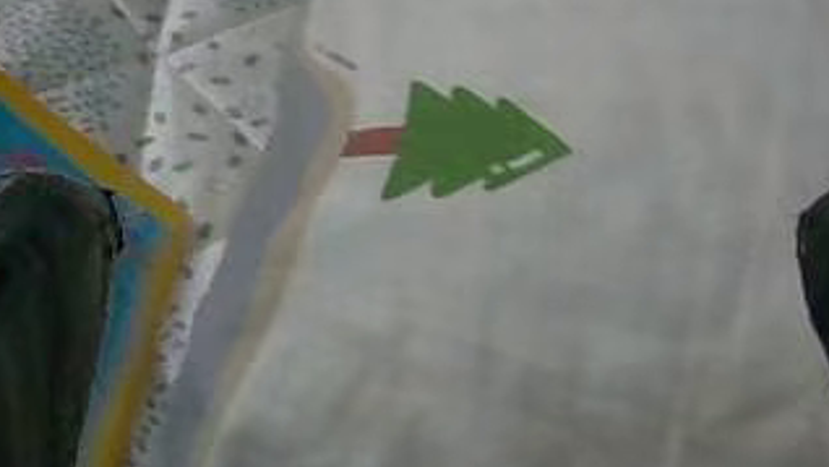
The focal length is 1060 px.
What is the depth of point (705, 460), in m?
0.246
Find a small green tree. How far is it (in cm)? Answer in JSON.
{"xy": [460, 139], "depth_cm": 27.8}
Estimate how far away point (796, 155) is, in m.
0.266
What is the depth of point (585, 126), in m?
0.274
